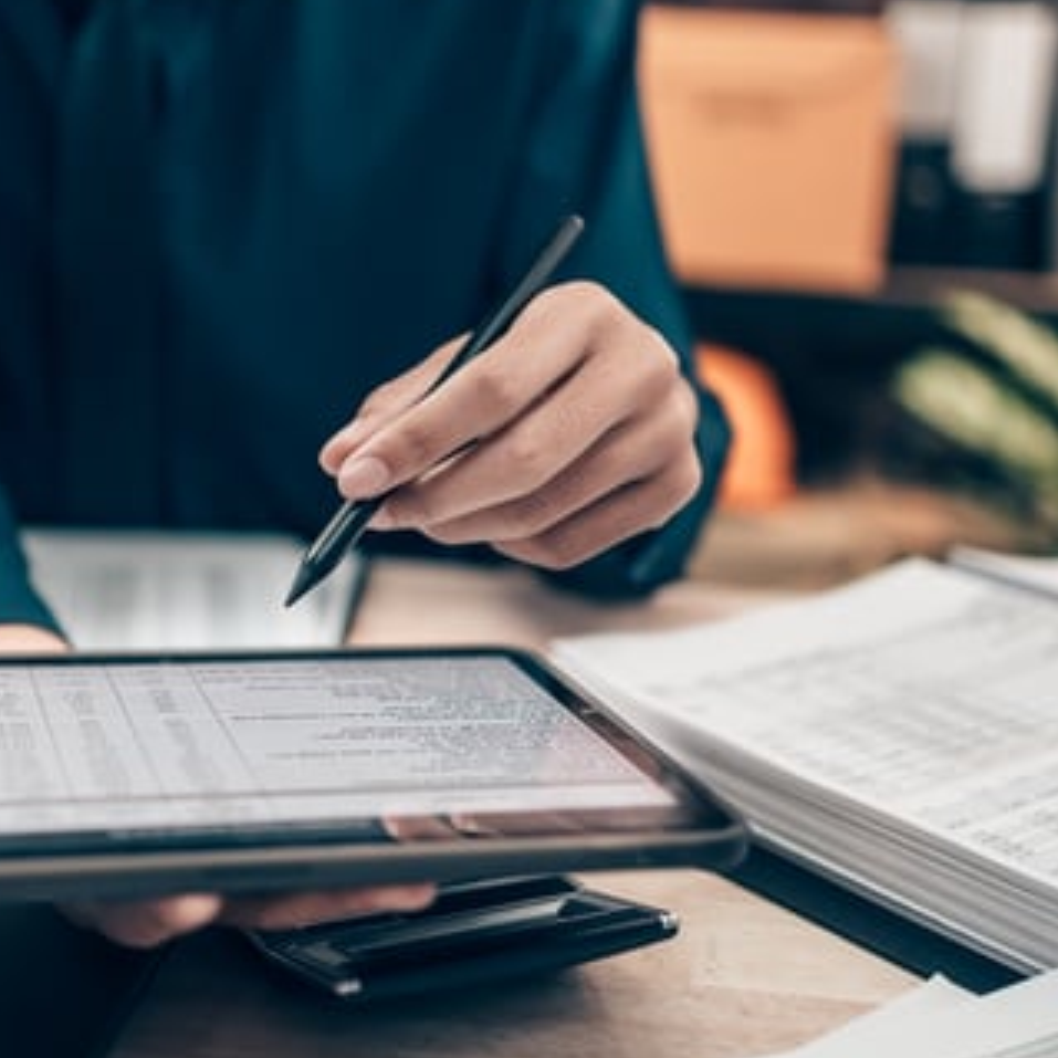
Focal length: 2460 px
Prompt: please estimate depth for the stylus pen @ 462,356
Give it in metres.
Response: Around 0.704 metres.

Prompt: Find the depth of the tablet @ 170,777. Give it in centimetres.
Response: Around 56.7 centimetres.

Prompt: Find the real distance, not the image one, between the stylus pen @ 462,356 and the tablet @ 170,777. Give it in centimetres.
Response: Around 18.8 centimetres.

